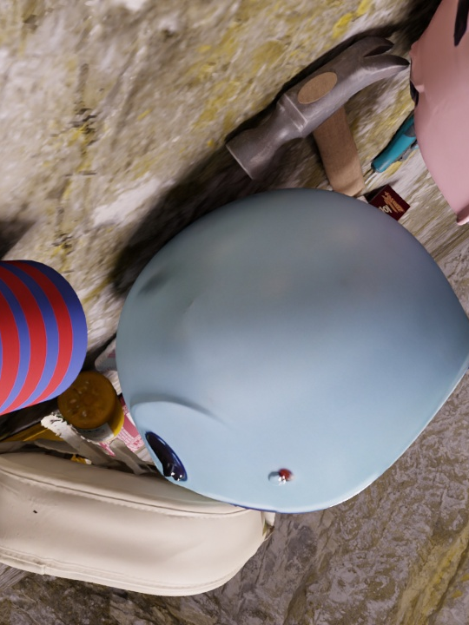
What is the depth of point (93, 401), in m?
0.774
